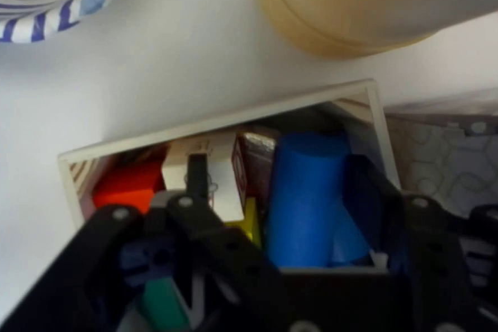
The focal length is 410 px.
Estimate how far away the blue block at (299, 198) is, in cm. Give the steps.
Physical span ≈ 3.0 cm
Endpoints: (270, 194), (341, 205)
Span in pixels = √((341 - 270)² + (205 - 194)²) = 72 px
Distance = focal length × physical span / span in pixels = 410 × 3.0 / 72 = 17.1 cm
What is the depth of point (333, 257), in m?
0.179
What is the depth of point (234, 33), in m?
0.220
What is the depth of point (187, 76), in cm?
22.3
